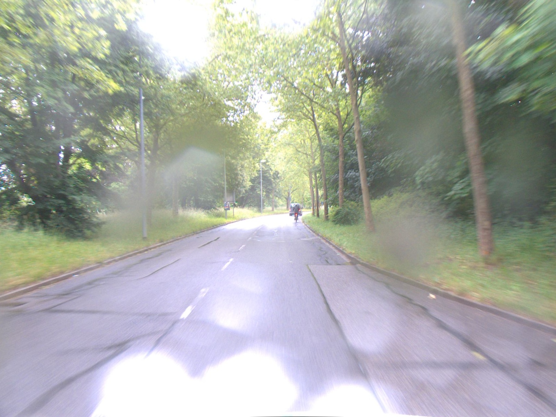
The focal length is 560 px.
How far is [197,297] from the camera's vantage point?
989cm

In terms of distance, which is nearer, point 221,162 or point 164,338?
point 164,338

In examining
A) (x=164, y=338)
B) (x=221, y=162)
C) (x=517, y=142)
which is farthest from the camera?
(x=221, y=162)

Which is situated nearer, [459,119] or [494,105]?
[494,105]

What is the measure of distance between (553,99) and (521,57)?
4.46 metres

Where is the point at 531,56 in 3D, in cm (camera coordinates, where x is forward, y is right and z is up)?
(628, 288, 164)

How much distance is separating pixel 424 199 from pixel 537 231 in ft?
34.9

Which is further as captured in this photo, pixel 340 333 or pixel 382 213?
pixel 382 213

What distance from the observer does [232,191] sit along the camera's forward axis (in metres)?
65.5

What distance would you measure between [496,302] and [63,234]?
18609 mm

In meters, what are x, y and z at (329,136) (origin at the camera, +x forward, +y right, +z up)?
(44.71, 4.15, 5.46)

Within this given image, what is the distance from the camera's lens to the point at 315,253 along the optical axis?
63.5 feet

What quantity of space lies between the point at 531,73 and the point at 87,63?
12415 millimetres

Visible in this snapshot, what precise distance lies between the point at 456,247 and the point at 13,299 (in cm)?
990

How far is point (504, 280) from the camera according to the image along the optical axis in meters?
8.87

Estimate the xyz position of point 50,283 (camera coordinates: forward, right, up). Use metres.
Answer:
(12.01, -4.80, -1.51)

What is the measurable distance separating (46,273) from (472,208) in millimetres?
13751

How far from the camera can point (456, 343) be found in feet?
21.4

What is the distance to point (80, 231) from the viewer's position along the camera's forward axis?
23.0 meters

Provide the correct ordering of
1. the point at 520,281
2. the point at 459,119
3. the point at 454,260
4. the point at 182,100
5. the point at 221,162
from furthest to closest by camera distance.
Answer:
1. the point at 221,162
2. the point at 182,100
3. the point at 459,119
4. the point at 454,260
5. the point at 520,281

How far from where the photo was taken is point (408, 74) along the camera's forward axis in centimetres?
1725

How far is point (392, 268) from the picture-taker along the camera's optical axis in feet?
41.2

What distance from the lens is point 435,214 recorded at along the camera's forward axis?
2026cm
